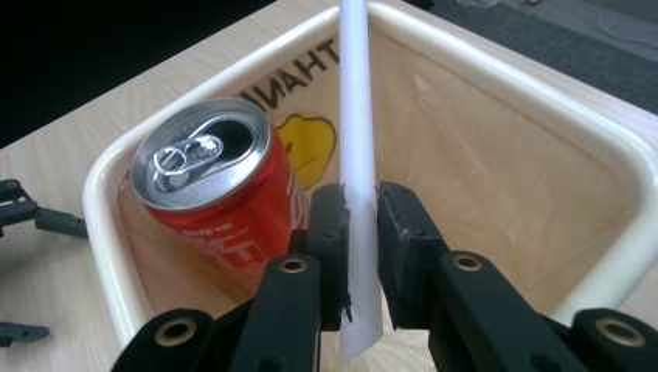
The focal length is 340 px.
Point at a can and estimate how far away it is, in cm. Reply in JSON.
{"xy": [216, 185], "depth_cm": 11.6}
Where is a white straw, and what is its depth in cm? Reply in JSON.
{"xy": [353, 144], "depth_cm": 10.2}
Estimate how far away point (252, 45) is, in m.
0.426
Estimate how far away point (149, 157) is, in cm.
12.5
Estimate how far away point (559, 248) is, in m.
0.136
